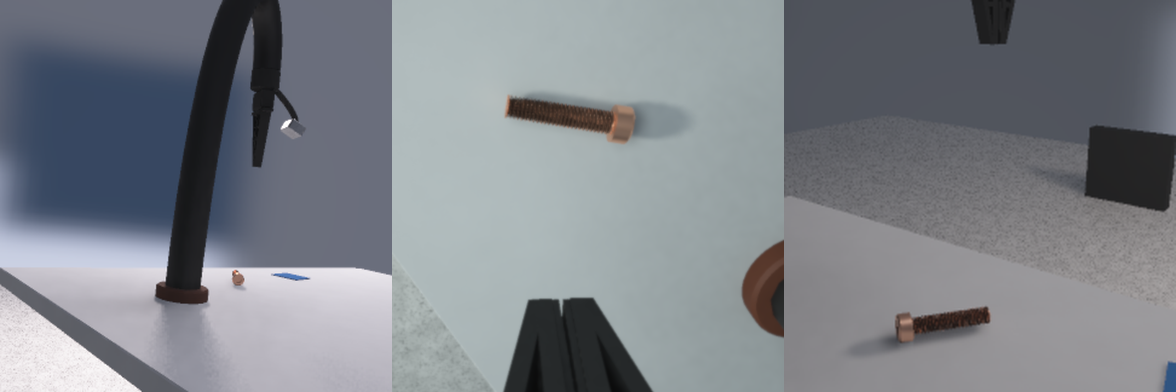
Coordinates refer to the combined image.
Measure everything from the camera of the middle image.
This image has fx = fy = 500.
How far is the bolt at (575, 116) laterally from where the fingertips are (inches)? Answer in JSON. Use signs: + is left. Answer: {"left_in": -1.4}
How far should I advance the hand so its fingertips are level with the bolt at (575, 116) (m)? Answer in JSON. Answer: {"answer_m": 0.231}
